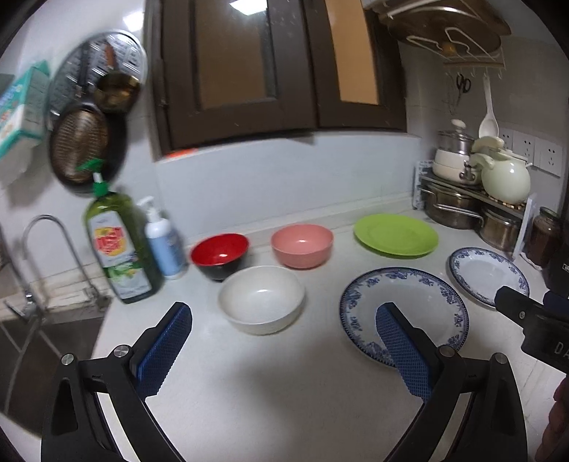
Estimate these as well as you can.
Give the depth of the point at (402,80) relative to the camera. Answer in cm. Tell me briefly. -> Somewhere near 56.0 centimeters.
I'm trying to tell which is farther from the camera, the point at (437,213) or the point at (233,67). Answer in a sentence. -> The point at (437,213) is farther.
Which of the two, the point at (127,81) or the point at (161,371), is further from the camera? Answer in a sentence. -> It would be the point at (127,81).
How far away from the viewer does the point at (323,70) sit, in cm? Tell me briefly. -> Looks like 49.0 centimeters.
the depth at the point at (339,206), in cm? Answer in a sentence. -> The depth is 58.7 centimeters.
